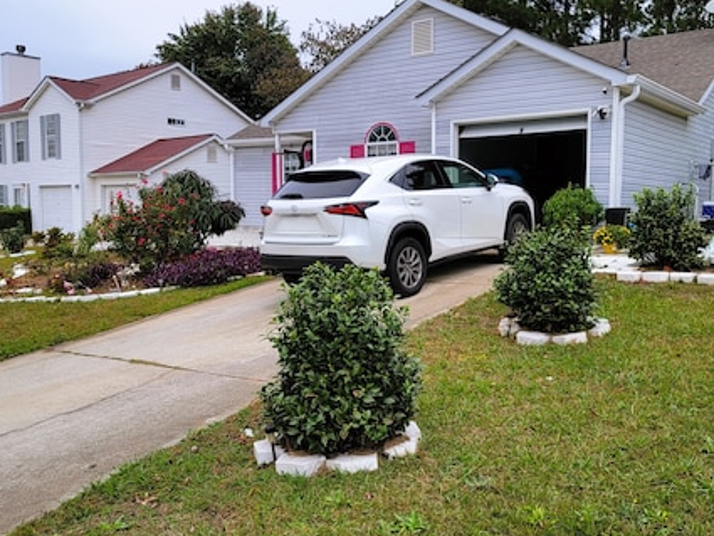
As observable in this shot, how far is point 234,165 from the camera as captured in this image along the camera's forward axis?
65.9ft

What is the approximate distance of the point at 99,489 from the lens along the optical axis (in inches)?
139

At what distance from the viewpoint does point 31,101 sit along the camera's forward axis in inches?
1027

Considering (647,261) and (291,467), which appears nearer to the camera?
(291,467)

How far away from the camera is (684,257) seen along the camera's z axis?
720 centimetres

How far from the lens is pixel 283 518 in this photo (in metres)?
3.01

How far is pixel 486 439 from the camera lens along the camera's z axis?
11.8 feet

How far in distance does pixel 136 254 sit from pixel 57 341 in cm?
362

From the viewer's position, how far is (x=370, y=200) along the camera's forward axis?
24.0ft

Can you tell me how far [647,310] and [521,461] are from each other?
3.27m

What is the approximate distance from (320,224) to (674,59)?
12.3 meters

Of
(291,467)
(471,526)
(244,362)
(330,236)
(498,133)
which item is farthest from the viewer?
(498,133)

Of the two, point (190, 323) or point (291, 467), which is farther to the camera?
point (190, 323)

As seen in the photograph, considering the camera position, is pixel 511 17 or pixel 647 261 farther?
pixel 511 17

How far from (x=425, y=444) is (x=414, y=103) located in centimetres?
1192

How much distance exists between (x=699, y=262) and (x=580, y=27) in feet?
72.5

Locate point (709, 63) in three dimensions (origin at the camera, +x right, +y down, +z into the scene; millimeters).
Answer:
(8116, -4713, 14733)

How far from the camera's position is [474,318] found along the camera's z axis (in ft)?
21.0

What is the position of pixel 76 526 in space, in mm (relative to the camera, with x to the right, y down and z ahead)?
(-1334, 1232, 3197)

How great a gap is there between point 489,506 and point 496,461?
43 cm

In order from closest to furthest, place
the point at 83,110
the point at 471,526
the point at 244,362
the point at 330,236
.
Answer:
1. the point at 471,526
2. the point at 244,362
3. the point at 330,236
4. the point at 83,110

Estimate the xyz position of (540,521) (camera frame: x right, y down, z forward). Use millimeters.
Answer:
(764, 1056, 2723)

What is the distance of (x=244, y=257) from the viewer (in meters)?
11.2
